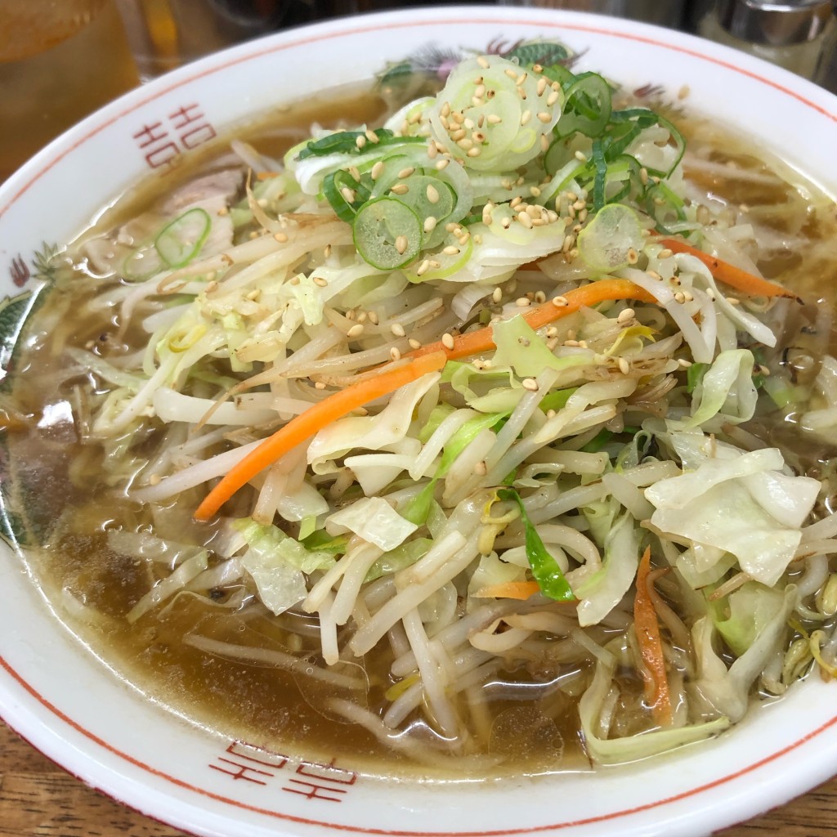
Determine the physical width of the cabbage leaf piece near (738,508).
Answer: 1.0 in
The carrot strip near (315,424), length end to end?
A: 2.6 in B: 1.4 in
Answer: A
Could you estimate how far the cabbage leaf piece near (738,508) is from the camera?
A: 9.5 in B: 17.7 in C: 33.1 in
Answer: A
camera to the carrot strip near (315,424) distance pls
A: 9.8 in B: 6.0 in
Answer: A
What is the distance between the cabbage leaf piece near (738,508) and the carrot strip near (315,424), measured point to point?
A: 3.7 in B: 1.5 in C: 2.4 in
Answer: A
